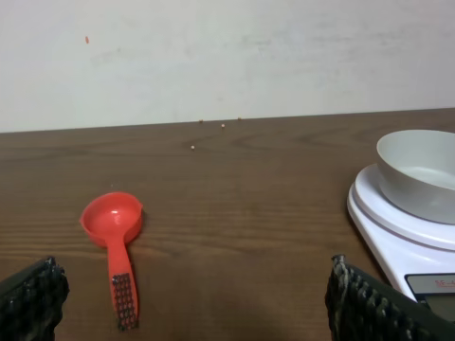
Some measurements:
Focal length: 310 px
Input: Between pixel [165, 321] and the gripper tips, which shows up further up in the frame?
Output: the gripper tips
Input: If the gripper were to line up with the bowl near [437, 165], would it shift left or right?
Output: right
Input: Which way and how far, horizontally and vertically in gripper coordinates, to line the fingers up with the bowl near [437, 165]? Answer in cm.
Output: 26.3 to the right, 7.0 down
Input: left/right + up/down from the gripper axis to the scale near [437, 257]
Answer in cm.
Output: 20.8 to the right, 11.2 down
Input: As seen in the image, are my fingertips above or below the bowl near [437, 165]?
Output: below
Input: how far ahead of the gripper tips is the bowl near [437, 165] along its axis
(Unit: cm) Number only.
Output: 23.5
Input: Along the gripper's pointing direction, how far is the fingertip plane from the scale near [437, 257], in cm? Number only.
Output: 13.5
